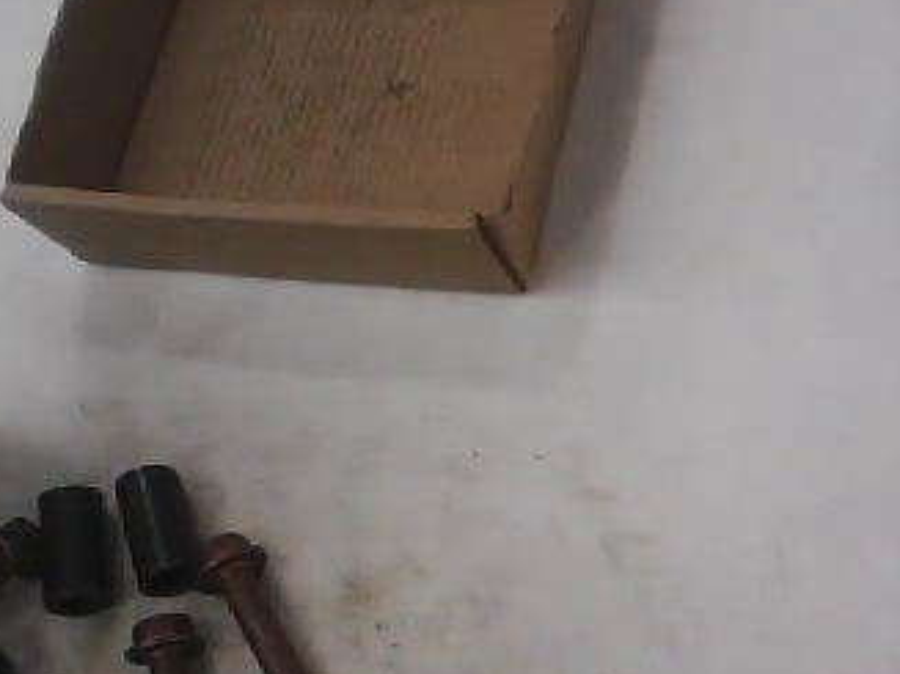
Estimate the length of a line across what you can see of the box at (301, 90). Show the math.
Real size ≈ 16.5 cm
Edges: (36, 74), (569, 108)
Size in pixels = √((569 - 36)² + (108 - 74)²) = 534 px
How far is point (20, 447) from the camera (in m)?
0.41
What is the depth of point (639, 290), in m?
0.38
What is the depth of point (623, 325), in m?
0.37
